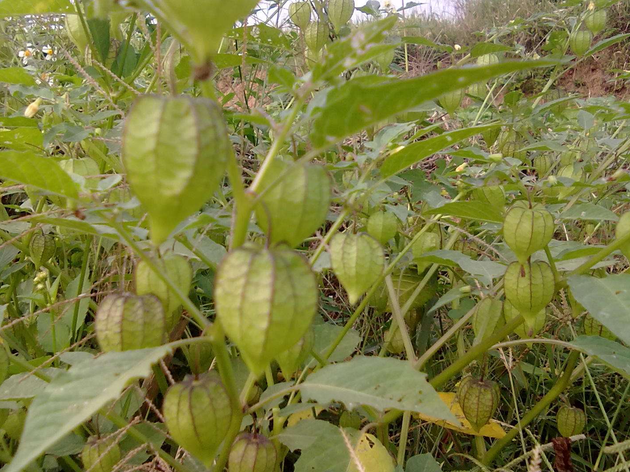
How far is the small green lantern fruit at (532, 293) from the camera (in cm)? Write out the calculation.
Opposite edges: (529, 261), (529, 326)
Real size ≈ 2.5 cm
Size in the image = 326 − 261 = 65 px
Focal length ≈ 570 px
Depth = focal length × real size / size in the image = 570 × 2.5 / 65 = 21.9 cm
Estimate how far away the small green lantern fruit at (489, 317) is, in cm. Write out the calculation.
Opposite edges: (493, 297), (475, 343)
Real size ≈ 2.4 cm
Size in the image = √((493 − 475)² + (343 − 297)²) = 49 px
Depth = focal length × real size / size in the image = 570 × 2.4 / 49 = 27.9 cm
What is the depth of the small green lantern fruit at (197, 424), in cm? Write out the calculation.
Opposite edges: (209, 372), (209, 465)
Real size ≈ 2.7 cm
Size in the image = 465 − 372 = 93 px
Depth = focal length × real size / size in the image = 570 × 2.7 / 93 = 16.5 cm
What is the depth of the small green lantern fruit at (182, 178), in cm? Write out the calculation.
Opposite edges: (159, 94), (159, 244)
Real size ≈ 3.2 cm
Size in the image = 244 − 94 = 150 px
Depth = focal length × real size / size in the image = 570 × 3.2 / 150 = 12.2 cm
